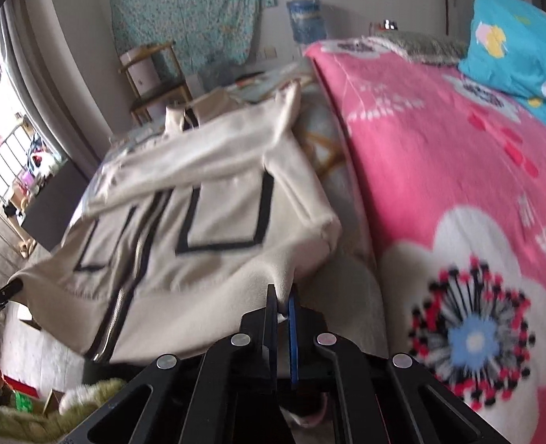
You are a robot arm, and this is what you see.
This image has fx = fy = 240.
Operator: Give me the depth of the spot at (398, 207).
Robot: 236 mm
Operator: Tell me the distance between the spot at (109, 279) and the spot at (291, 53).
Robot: 2068 mm
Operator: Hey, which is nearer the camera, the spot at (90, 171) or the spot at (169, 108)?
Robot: The spot at (169, 108)
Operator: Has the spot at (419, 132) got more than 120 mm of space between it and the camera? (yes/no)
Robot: Yes
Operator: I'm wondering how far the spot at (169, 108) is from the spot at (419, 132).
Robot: 513 mm
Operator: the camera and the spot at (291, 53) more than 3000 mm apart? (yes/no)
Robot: No
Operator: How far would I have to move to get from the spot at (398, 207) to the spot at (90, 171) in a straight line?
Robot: 1900 mm
